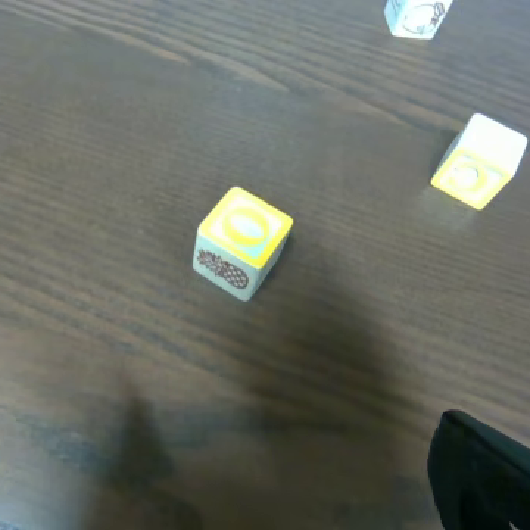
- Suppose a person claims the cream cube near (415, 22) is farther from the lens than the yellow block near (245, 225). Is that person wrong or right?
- right
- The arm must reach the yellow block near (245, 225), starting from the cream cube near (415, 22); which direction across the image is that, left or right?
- left
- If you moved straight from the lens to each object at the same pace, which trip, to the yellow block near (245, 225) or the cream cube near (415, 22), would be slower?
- the cream cube
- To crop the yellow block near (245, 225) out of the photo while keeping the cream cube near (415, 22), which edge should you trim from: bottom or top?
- bottom
